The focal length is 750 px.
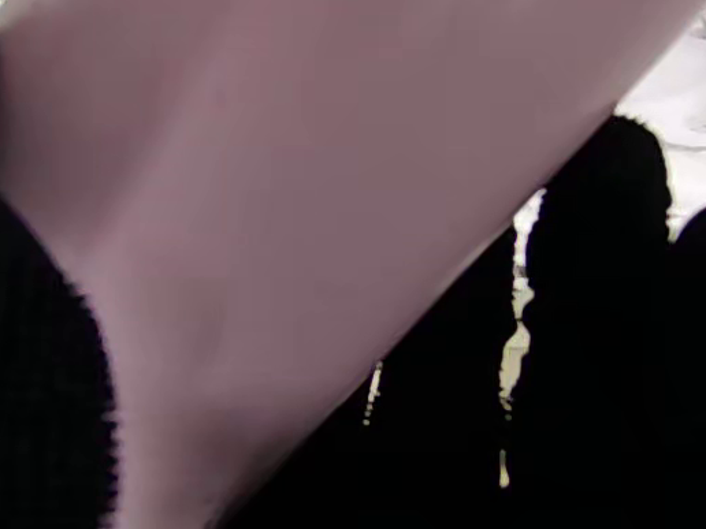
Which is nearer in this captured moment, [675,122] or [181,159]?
[181,159]

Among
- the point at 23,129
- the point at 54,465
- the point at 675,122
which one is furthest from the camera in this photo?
the point at 675,122

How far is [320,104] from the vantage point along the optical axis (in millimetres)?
89

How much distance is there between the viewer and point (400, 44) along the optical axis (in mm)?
87

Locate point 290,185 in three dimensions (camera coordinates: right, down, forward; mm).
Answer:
(-7, -10, 92)

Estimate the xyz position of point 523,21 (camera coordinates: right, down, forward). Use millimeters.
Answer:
(20, -29, 89)

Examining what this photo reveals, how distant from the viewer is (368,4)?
0.280 feet

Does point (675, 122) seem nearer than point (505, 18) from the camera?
No

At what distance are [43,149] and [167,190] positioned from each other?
0.014 m

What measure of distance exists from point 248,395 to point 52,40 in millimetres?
50

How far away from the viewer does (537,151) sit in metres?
0.099

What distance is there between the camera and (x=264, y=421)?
10.6 cm

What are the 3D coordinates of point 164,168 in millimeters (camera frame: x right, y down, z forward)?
(-22, -11, 89)

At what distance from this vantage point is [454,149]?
9.5 centimetres

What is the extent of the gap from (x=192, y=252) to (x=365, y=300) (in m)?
0.024

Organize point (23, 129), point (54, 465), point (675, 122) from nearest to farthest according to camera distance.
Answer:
point (54, 465) → point (23, 129) → point (675, 122)

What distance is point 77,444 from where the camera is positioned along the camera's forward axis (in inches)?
2.43

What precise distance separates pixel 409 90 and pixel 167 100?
0.093 feet

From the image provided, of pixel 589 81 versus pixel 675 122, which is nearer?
pixel 589 81

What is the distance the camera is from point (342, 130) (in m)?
0.091

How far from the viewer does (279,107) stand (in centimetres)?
8.8
